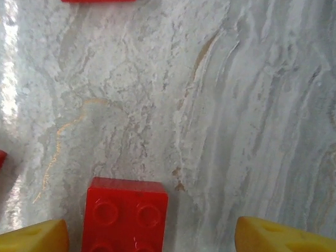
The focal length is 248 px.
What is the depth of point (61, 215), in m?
0.112
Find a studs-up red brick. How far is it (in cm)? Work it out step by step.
Location: (124, 232)
Endpoints: (83, 232), (163, 238)
Apparent span = √((163 - 83)² + (238 - 232)²) = 80 px
Actual span ≈ 3.1 cm
Depth = focal length · actual span / apparent span = 248 · 3.1 / 80 = 9.6 cm
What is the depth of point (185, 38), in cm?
11.3
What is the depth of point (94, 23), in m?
0.108
